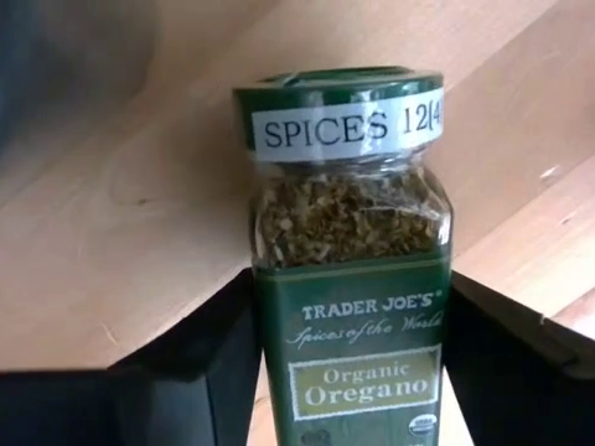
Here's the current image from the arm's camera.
Query: hey which is further back, the green-lidded oregano jar at pixel [350, 236] or the spot at pixel [227, 71]
Tell me briefly.
Result: The spot at pixel [227, 71] is farther.
Query: Would the spot at pixel [404, 290] be farther from the viewpoint than the spot at pixel [584, 138]? True or false?
Result: false
Query: The spot at pixel [484, 141] is how far from the camera? Use cm. A rough figure will do. Tell me briefly.
Result: It's roughly 12 centimeters from the lens.
Query: Please give distance of the green-lidded oregano jar at pixel [350, 236] from the spot at pixel [589, 232]. Use cm. A rough figure will do. Tell me briefly.
Result: They're about 11 centimeters apart.
Query: what is distance of the spot at pixel [589, 232] to the camera
Use cm. A rough figure will do. Tell me briefly.
Result: 14 centimeters from the camera.
Query: How far is the spot at pixel [98, 263] from where the picture was taken? Use cm. A rough figure will do. Tell me briefly.
Result: Around 12 centimeters.
